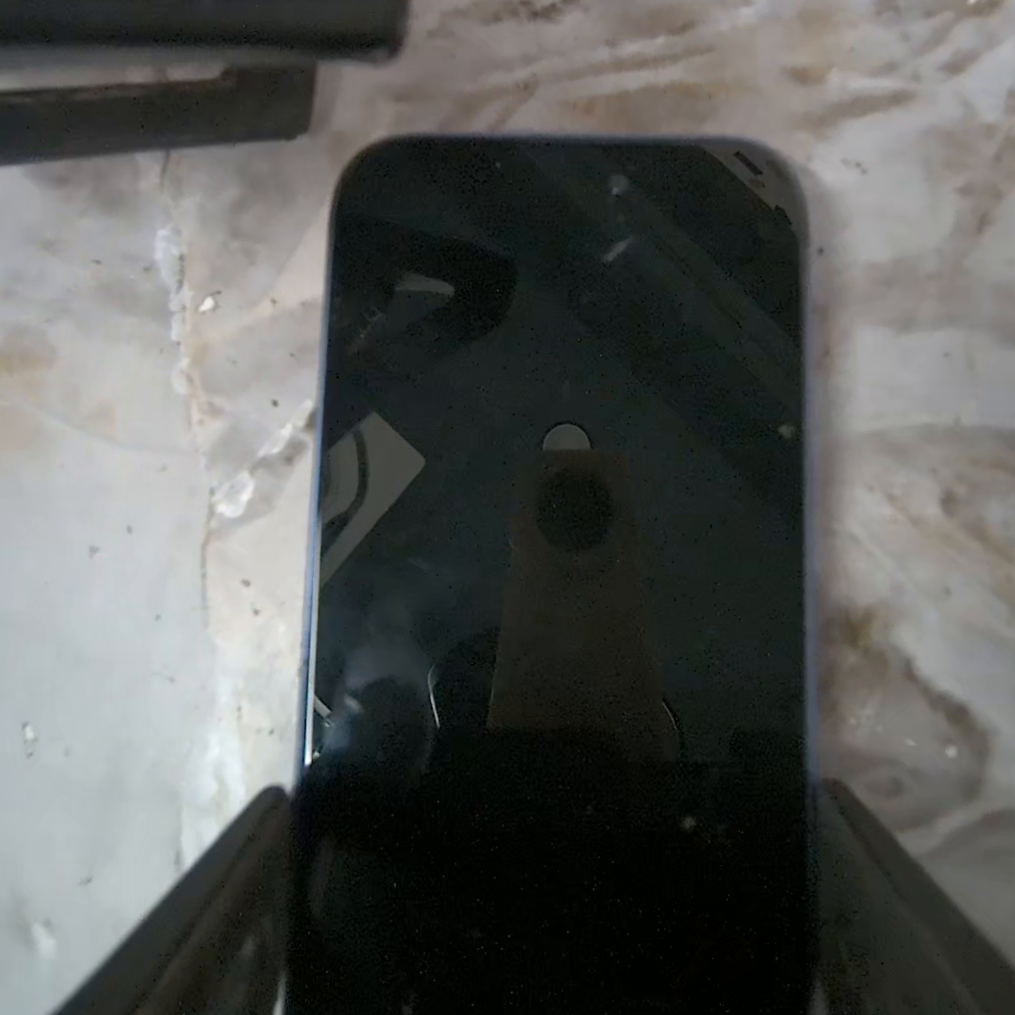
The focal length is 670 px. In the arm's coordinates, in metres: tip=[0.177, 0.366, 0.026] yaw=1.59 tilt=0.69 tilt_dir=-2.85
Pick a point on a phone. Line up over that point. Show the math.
Phone: at (556, 784)
Going straight down, the gripper lands at: (547, 819)
Error right in the image: about 0.002 m
Error up in the image: about 0.005 m
Image right, in the arm's axes = (cos(yaw), sin(yaw)) = (cos(1.59), sin(1.59)) = (-0.019, 1.000)
Image up, in the arm's axes = (-sin(yaw), cos(yaw)) = (-1.000, -0.019)
Move = error right * image right + error up * image up = 0.002 * (-0.019, 1.000) + 0.005 * (-1.000, -0.019) = (-0.005, 0.002) m
Target = tip + move = (0.177, 0.366) + (-0.005, 0.002) = (0.172, 0.368) m
Distance to move = sqrt((-0.005)^2 + 0.002^2) = 0.005 m
Lined up to begin with (within 0.02 m)? 0.005 < 0.02, so yes
